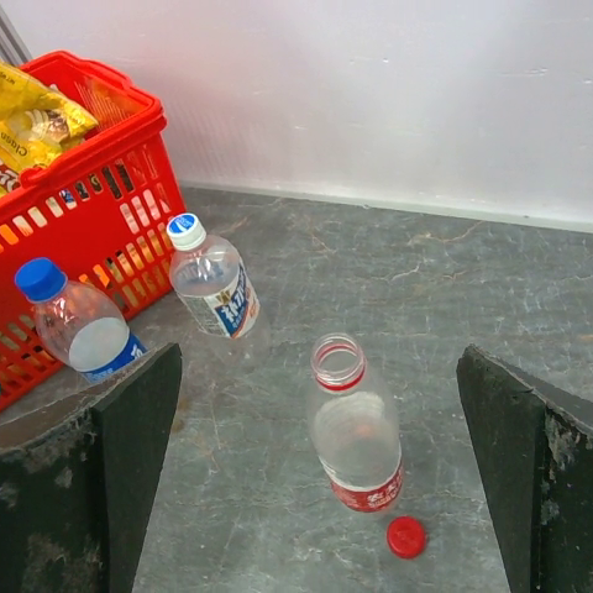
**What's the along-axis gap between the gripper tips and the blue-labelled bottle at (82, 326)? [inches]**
about 5.8 in

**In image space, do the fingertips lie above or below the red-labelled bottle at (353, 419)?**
above

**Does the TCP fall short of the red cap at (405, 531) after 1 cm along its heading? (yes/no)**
yes

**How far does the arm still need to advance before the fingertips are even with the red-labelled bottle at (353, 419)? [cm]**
about 5.1 cm

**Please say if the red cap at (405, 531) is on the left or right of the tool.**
right

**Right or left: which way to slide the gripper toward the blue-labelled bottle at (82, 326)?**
left

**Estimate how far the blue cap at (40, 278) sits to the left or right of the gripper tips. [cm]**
left by 20.5 cm

